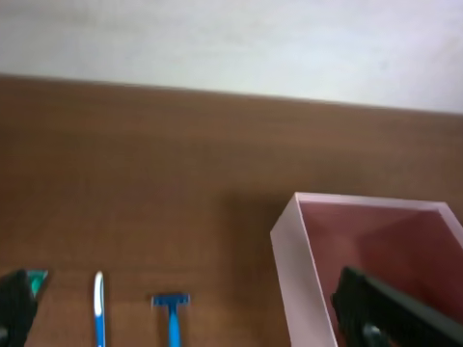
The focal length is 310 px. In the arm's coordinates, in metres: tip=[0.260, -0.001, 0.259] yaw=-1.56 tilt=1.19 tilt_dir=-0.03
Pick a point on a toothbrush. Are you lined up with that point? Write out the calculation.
Toothbrush: pixel (99, 285)
Spot straight below the gripper: below the picture
Error right in the picture ≈ -0.070 m
Error up in the picture ≈ 0.102 m
Picture right, in the arm's axes = (cos(yaw), sin(yaw)) = (cos(-1.56), sin(-1.56)) = (0.011, -1.000)
Picture up, in the arm's axes = (-sin(yaw), cos(yaw)) = (1.000, 0.011)
Move = error right × picture right + error up × picture up = -0.070 × (0.011, -1.000) + 0.102 × (1.000, 0.011) = (0.101, 0.071) m
Target = tip + move = (0.260, -0.001) + (0.101, 0.071) = (0.361, 0.070) m
Distance to move = √(0.101² + 0.071²) = 0.123 m
Lined up (within 0.02 m)? 0.123 ≥ 0.02, so no
